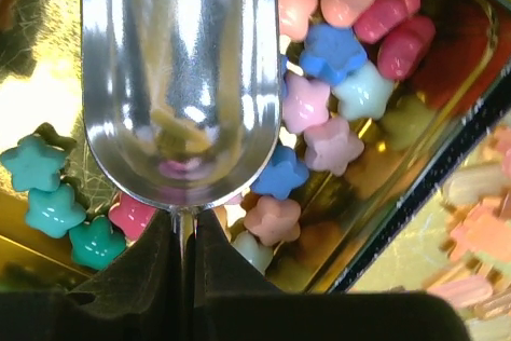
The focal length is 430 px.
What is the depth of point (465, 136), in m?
0.15
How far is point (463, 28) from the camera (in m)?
0.16
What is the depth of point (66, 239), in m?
0.19
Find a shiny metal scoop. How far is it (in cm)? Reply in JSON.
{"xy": [182, 57], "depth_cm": 12.9}
